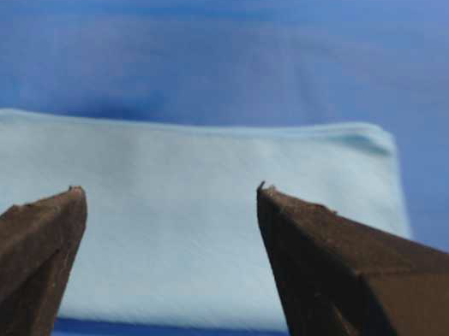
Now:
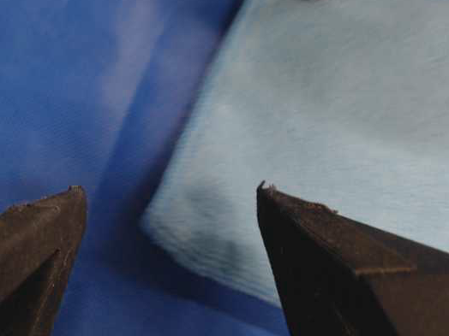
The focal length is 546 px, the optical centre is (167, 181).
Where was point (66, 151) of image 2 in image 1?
out of view
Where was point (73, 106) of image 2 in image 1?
out of view
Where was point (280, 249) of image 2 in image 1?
on the gripper
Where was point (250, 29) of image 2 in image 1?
out of view
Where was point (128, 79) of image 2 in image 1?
out of view
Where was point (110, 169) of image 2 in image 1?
out of view
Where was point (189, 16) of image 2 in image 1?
out of view
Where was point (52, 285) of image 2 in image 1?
on the gripper
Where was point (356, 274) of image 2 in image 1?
on the gripper
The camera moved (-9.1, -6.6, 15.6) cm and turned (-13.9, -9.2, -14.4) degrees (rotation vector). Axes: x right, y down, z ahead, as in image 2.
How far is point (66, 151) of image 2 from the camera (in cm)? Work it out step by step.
In image 1: out of view, so can't triangulate
Depth by eye ≈ 18.6 cm
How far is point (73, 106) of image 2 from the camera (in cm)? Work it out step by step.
In image 1: out of view, so can't triangulate
Depth by eye ≈ 19.3 cm
